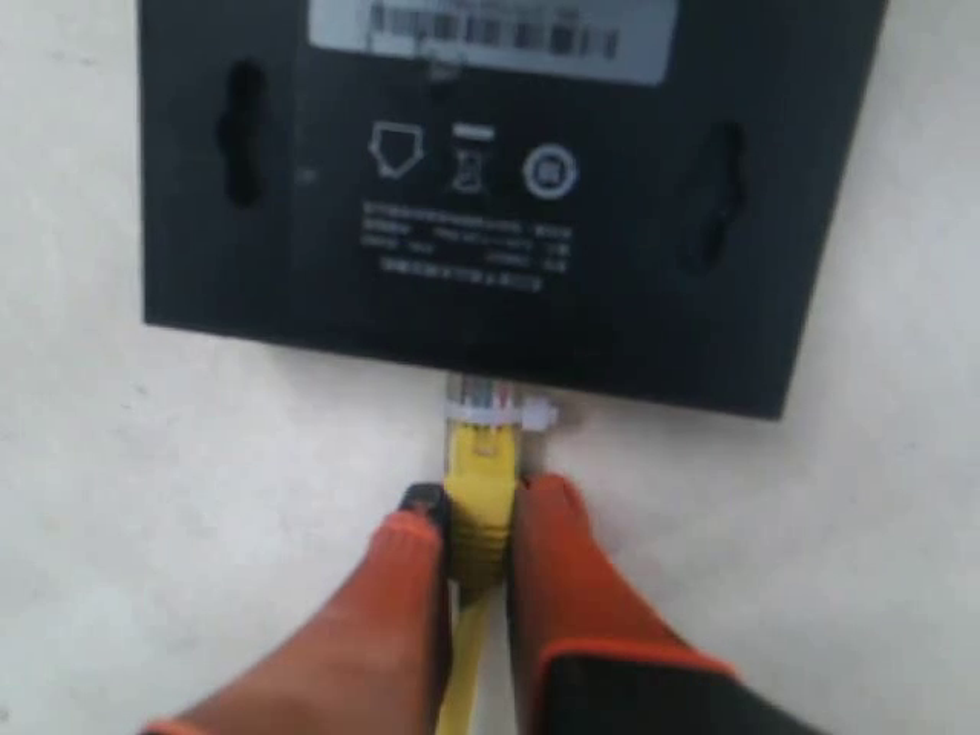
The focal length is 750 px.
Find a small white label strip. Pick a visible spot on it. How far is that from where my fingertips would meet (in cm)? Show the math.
Where the fingertips would meet: at (484, 537), depth ≈ 12.0 cm
Small white label strip: at (579, 39), depth ≈ 8.8 cm
Ahead = object depth − fingertip depth = 8.8 − 12.0 = -3.2 cm
Right of the fingertips ≈ 1.1 cm
Down from the fingertips ≈ -6.6 cm
Distance = √(ahead² + right² + down²) = √((-3.2)² + 1.1² + (-6.6)²) = 7.4 cm
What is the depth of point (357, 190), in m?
0.095
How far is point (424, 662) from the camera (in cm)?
8.0
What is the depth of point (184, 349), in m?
0.134
